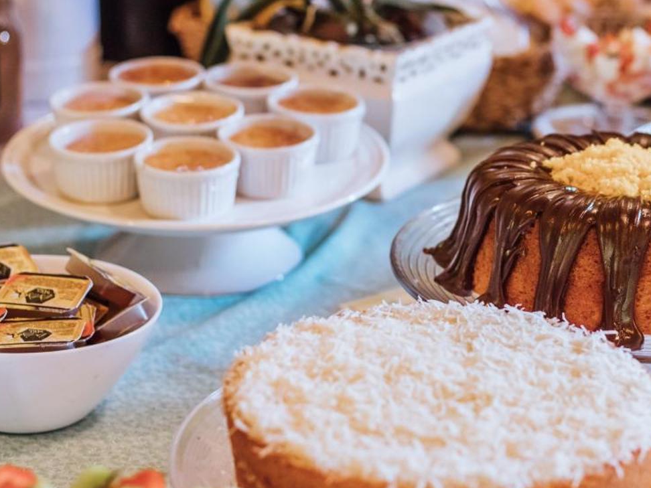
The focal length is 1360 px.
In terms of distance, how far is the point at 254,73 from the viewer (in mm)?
1759

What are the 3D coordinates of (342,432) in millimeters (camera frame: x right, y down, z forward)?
(12, 127, 927)

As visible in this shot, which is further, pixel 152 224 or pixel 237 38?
pixel 237 38

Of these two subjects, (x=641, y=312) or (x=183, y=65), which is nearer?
(x=641, y=312)

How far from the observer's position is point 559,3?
217cm

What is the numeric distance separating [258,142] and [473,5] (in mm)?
603

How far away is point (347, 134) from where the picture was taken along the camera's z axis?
160cm

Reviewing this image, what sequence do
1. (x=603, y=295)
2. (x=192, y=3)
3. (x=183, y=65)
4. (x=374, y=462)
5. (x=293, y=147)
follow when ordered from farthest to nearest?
(x=192, y=3) > (x=183, y=65) > (x=293, y=147) > (x=603, y=295) > (x=374, y=462)

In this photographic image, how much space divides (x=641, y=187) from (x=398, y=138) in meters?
0.54

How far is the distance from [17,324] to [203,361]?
249 mm

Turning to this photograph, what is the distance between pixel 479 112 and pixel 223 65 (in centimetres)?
43

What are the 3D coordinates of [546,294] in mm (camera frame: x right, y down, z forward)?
(203, 47, 1243)

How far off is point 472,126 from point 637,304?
0.82m

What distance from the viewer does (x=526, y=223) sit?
126 cm

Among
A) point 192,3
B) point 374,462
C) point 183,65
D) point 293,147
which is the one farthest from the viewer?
point 192,3

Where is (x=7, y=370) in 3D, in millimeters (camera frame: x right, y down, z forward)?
(-264, 105, 1168)

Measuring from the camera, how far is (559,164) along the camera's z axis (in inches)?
53.5

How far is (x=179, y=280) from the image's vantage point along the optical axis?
1.54 m

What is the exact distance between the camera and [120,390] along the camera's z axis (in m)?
1.33

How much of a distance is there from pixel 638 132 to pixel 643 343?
367mm

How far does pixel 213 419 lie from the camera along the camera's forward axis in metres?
1.08

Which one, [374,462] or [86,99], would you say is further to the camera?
[86,99]

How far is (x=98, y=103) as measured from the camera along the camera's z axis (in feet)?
5.37
